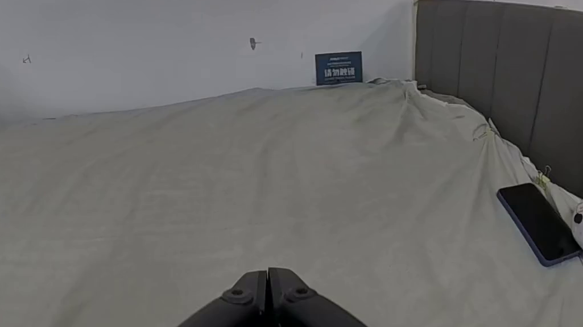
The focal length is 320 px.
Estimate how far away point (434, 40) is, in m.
0.88
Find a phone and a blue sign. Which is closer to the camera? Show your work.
Phone: pixel (544, 230), depth ~ 34.1 cm
Blue sign: pixel (332, 67), depth ~ 116.4 cm
Comparison: 34.1 < 116.4
Closer to the camera: phone
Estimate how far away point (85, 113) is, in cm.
119.7
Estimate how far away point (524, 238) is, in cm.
35.1
